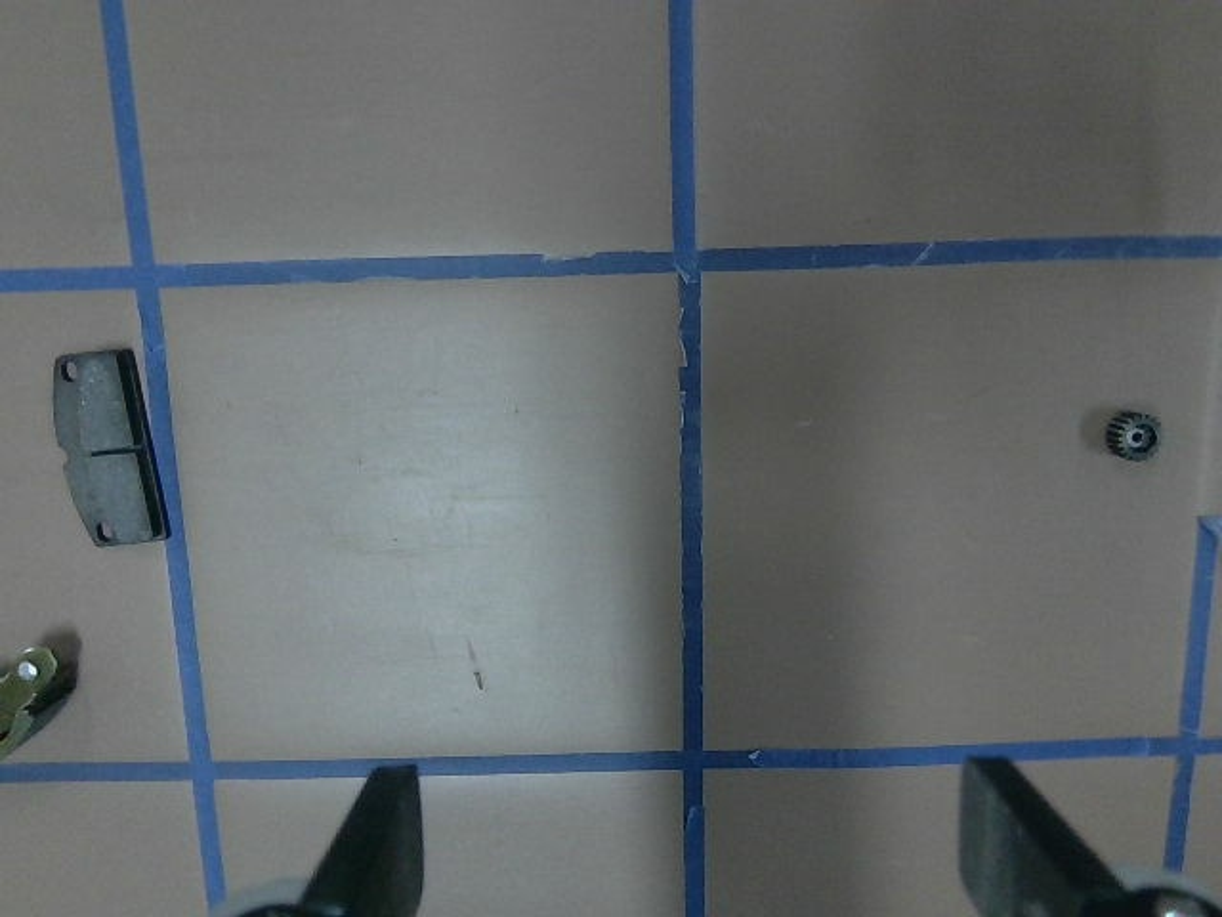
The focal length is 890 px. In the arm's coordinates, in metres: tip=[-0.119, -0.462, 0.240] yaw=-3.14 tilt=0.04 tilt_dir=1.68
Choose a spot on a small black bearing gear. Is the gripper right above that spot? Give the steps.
Small black bearing gear: pixel (1135, 434)
Going straight down, the gripper lands at: (644, 504)
Gap right in the picture: about 0.222 m
Gap up in the picture: about 0.030 m
Picture right, in the arm's axes = (cos(yaw), sin(yaw)) = (cos(-3.14), sin(-3.14)) = (-1.000, -0.002)
Picture up, in the arm's axes = (-sin(yaw), cos(yaw)) = (0.002, -1.000)
Move = gap right * picture right + gap up * picture up = 0.222 * (-1.000, -0.002) + 0.030 * (0.002, -1.000) = (-0.222, -0.030) m
Goal = tip + move = (-0.119, -0.462) + (-0.222, -0.030) = (-0.341, -0.492) m
Length of the move = sqrt((-0.222)^2 + (-0.030)^2) = 0.224 m
Lined up (within 0.02 m)? 0.224 >= 0.02, so no
